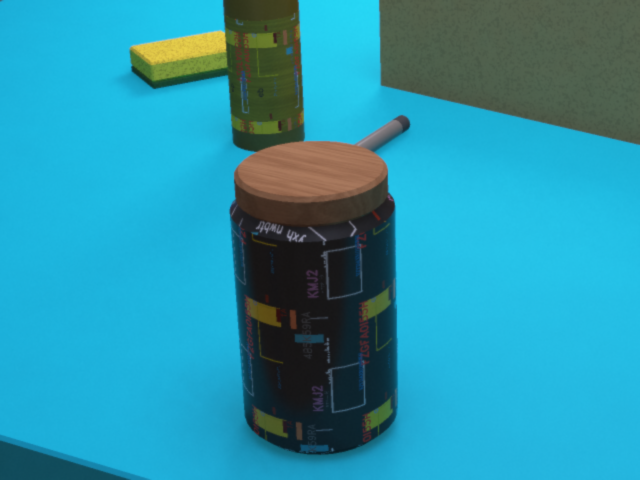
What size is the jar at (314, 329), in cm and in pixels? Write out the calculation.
True size: about 15.3 cm
Opposite edges: (311, 141), (316, 454)
Size in the image = sqrt((316 - 311)^2 + (454 - 141)^2) = 313 px
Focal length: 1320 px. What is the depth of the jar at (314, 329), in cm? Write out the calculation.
Depth = focal length * true size / size in the image = 1320 * 15.3 / 313 = 64.5 cm
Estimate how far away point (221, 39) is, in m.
1.211
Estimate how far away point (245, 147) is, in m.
1.024
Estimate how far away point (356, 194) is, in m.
0.596
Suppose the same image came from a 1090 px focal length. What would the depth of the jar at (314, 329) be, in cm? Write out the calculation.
Depth = focal length * true size / size in the image = 1090 * 15.3 / 313 = 53.3 cm
